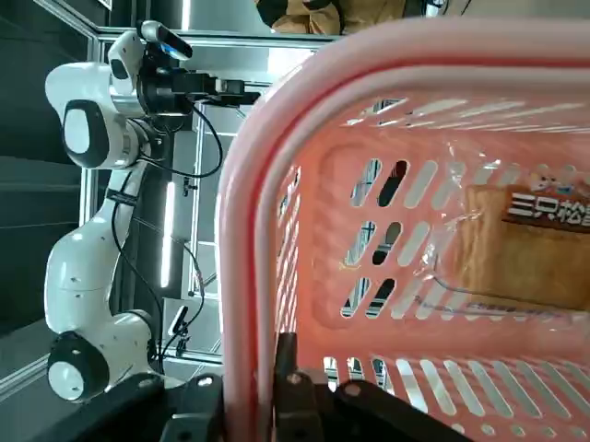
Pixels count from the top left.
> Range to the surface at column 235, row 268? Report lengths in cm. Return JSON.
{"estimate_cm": 9}
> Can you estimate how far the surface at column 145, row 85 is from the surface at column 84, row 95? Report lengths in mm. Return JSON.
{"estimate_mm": 108}
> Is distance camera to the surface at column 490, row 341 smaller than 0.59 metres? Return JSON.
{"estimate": true}
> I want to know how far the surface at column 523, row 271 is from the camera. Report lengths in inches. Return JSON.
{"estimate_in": 10}
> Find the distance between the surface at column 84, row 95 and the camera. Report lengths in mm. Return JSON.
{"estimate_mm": 578}
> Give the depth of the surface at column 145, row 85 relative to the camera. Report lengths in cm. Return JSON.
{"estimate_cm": 56}
